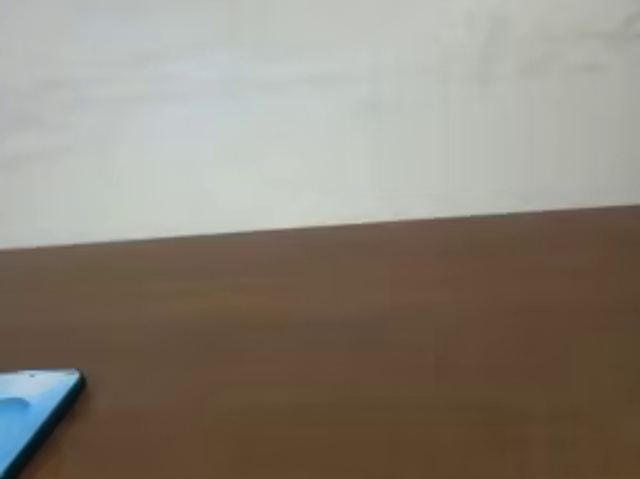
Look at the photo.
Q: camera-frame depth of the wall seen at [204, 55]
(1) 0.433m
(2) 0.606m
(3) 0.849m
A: (2) 0.606m
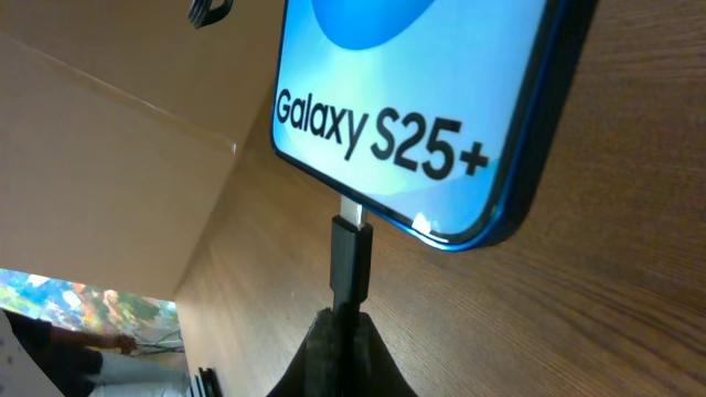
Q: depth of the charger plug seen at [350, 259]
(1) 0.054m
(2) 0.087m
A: (2) 0.087m
